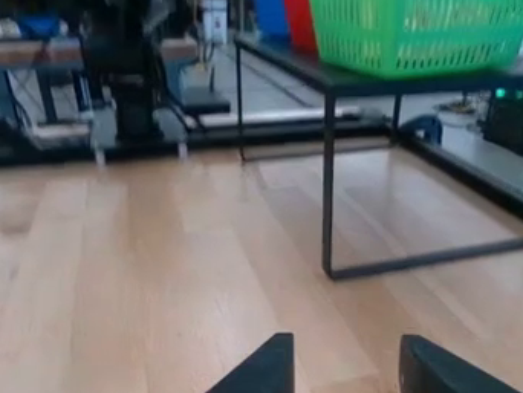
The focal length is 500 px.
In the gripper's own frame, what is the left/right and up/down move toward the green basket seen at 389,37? right 4.3 cm; up 8.6 cm
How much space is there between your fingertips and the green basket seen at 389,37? approximately 28.1 cm
